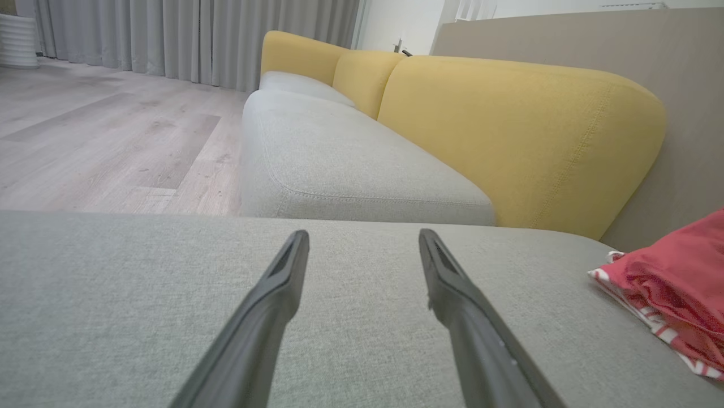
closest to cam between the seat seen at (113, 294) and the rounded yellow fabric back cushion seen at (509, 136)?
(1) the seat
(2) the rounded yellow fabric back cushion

1

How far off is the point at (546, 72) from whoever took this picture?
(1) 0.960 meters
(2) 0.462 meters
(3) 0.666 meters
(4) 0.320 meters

3

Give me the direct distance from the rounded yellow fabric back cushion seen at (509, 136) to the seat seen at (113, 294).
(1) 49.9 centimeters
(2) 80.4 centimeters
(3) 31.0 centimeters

2

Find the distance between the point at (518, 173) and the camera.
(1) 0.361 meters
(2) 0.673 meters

2

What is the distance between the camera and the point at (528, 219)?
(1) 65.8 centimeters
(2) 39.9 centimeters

1

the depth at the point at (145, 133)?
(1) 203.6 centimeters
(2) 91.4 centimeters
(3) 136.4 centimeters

3

